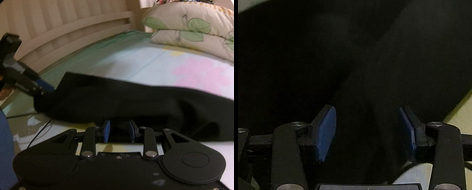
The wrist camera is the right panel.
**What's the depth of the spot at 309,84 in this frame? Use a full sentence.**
The camera depth at the spot at 309,84 is 24.1 cm.

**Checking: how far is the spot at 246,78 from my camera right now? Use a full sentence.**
Along the camera's viewing axis, the spot at 246,78 is 24.5 cm out.

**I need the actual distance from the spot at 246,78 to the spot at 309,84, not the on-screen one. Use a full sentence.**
Measured point to point, the spot at 246,78 and the spot at 309,84 are 6.6 cm apart.

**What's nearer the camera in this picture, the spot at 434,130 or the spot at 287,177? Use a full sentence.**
Between the spot at 434,130 and the spot at 287,177, the one more in the foreground is the spot at 287,177.

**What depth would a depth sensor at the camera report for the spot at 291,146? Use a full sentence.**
The photo places the spot at 291,146 at a depth of 8.8 cm.

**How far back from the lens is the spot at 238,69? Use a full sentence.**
The spot at 238,69 has a depth from the camera of 25.0 cm.

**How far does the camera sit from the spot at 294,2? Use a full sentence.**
From the lens, the spot at 294,2 is about 27.5 cm away.

